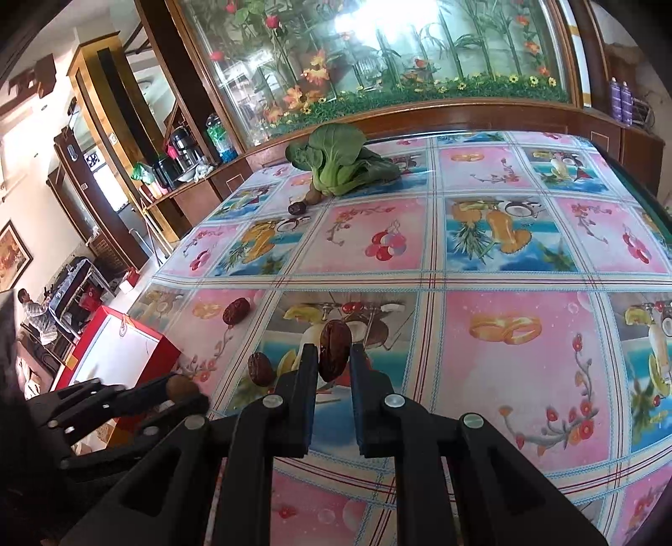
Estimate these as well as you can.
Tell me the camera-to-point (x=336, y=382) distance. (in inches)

~6.3 inches

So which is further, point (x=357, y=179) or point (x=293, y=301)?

Point (x=357, y=179)

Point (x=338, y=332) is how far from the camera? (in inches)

~5.0 inches

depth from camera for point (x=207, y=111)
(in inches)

~46.7 inches

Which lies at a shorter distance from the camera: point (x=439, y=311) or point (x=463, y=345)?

Point (x=463, y=345)

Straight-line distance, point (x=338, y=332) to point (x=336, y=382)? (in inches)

~2.0 inches

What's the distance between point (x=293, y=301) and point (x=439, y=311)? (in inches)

~4.9 inches

